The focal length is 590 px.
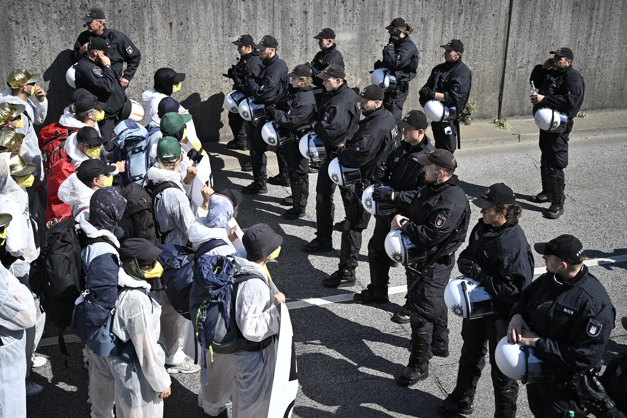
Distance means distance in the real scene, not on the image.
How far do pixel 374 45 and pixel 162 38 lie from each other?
12.8ft

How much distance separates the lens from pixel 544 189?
29.2 feet

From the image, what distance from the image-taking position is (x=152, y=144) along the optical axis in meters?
6.35

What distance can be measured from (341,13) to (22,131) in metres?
6.14

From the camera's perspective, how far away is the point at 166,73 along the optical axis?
24.6 feet

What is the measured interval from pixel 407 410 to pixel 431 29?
8263mm

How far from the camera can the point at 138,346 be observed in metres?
3.92

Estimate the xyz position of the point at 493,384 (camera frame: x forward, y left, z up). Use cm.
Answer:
(483, -147, -144)

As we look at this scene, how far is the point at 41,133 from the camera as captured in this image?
718 centimetres

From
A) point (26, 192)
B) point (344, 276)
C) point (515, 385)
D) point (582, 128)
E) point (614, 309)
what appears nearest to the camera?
point (614, 309)

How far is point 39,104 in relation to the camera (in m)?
8.04

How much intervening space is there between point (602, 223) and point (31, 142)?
24.6ft

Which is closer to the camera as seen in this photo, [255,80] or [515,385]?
[515,385]

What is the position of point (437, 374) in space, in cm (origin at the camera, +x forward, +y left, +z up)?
(539, -114, -151)

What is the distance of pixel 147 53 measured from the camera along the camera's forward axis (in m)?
9.84

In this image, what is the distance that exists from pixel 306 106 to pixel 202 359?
4482mm

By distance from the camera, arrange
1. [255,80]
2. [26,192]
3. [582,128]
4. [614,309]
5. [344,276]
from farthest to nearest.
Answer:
[582,128] > [255,80] > [344,276] > [26,192] > [614,309]

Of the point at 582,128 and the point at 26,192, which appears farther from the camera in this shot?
the point at 582,128

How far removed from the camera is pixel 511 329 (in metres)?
4.01

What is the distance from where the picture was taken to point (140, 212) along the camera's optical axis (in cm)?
537

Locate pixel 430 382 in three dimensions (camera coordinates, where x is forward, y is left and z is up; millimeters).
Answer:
(5293, -1054, -1558)

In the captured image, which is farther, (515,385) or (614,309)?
(515,385)

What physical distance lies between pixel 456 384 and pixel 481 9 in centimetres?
858
